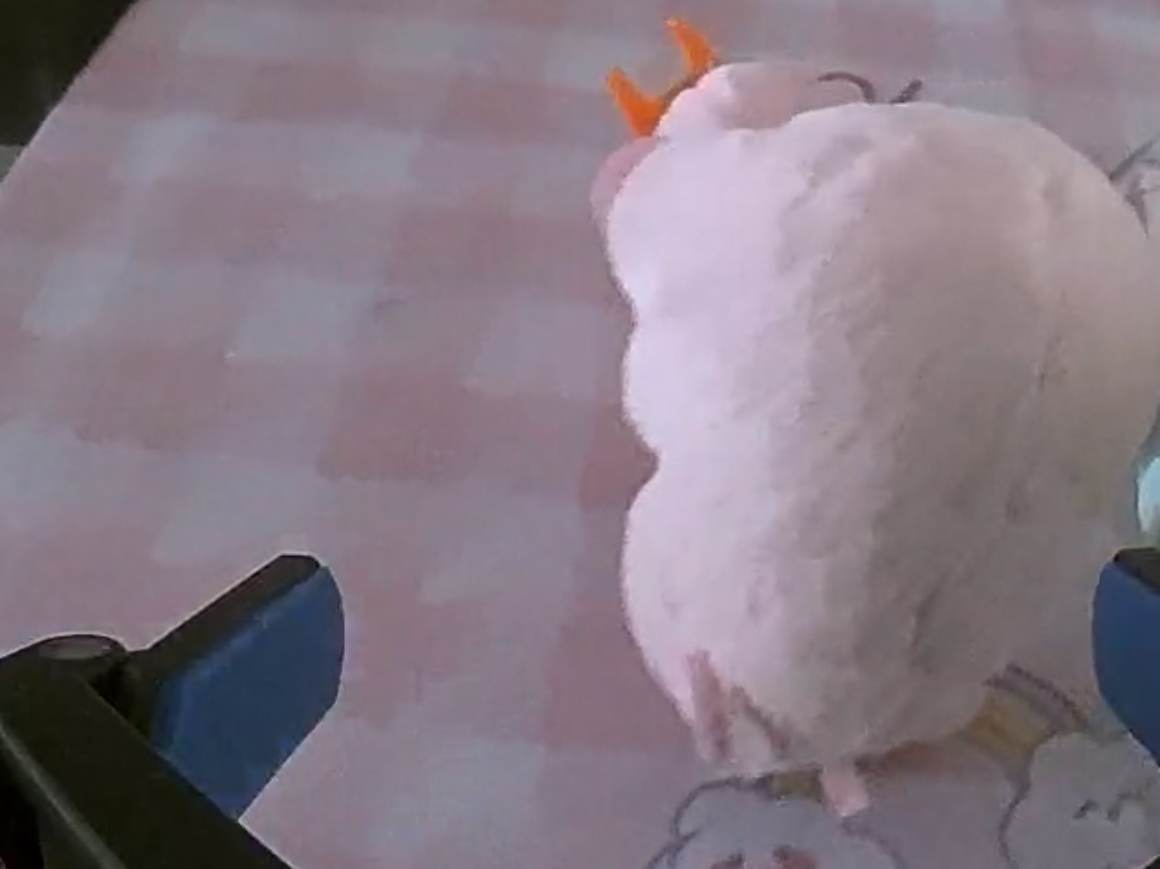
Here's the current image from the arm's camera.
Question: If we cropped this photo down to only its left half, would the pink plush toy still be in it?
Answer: no

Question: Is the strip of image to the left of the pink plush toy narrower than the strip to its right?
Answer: no

